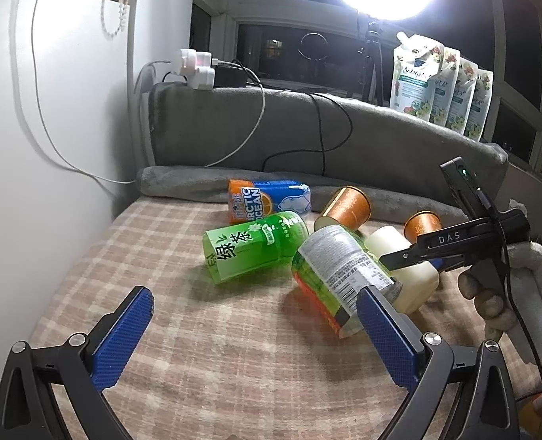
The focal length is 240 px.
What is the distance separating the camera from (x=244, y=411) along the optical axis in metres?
0.155

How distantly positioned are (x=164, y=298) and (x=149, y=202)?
0.232 meters

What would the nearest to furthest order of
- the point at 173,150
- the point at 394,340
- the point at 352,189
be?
the point at 394,340, the point at 352,189, the point at 173,150

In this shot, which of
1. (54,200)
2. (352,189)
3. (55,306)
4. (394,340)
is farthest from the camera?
(352,189)

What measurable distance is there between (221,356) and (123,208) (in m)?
0.399

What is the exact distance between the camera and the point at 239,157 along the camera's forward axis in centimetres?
45.0

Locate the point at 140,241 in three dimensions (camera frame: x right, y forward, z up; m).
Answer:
(-0.190, 0.319, -0.032)

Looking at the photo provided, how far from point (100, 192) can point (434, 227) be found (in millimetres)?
578

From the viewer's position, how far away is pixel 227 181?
16.37 inches

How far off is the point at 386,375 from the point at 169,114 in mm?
521

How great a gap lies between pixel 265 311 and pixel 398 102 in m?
0.556

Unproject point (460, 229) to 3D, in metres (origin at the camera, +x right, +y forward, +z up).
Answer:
(0.180, 0.178, -0.010)

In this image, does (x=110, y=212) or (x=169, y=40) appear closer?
(x=110, y=212)

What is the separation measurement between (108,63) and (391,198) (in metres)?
0.586

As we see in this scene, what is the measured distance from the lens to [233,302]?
256mm

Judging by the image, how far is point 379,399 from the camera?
0.546 ft

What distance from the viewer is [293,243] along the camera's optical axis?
281 mm

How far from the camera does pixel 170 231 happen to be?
13.70 inches

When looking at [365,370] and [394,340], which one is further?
[365,370]

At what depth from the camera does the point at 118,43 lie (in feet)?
0.977

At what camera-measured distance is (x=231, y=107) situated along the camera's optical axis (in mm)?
398

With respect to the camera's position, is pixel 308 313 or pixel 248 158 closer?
pixel 308 313

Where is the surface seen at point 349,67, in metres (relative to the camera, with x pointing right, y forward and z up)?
(0.412, 1.017, 0.772)
